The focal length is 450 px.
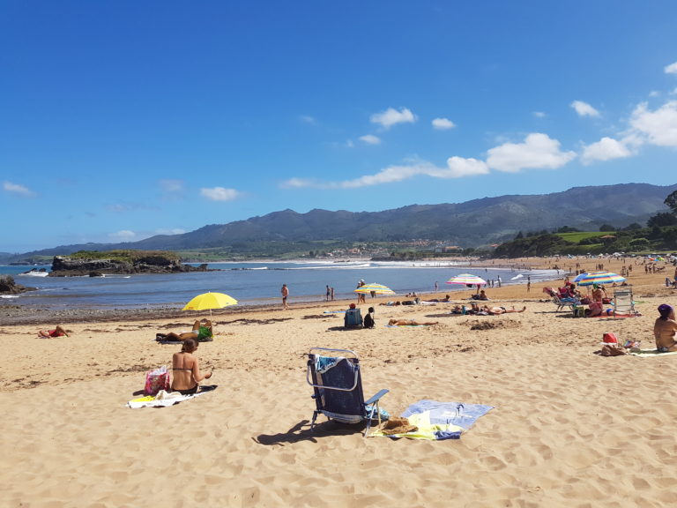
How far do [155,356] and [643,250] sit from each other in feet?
293

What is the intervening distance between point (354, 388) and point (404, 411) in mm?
1165

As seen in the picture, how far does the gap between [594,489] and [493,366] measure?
4389mm

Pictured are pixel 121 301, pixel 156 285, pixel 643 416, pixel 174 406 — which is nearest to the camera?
pixel 643 416

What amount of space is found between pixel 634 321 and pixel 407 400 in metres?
9.24

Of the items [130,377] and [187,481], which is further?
[130,377]

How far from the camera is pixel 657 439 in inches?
171

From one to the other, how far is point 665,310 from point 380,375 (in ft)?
17.0

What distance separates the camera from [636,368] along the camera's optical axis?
274 inches

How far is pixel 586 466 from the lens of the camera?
3.96 metres

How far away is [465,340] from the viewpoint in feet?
36.9

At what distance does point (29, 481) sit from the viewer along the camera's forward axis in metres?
4.14

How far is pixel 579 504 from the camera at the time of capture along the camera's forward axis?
3.38m

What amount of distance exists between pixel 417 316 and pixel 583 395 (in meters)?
11.7

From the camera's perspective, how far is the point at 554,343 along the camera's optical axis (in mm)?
9867

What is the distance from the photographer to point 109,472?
14.1 feet

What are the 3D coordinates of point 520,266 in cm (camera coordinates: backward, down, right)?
(-7644, 216, 3074)

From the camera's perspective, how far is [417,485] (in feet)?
12.4

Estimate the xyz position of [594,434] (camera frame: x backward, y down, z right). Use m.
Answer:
(-4.62, 1.84, 2.61)

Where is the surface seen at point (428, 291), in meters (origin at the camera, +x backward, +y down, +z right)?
(-37.69, 3.12, 7.52)

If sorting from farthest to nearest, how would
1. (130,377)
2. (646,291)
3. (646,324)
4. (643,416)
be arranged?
1. (646,291)
2. (646,324)
3. (130,377)
4. (643,416)

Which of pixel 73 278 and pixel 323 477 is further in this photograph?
pixel 73 278

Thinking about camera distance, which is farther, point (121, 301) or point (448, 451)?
point (121, 301)
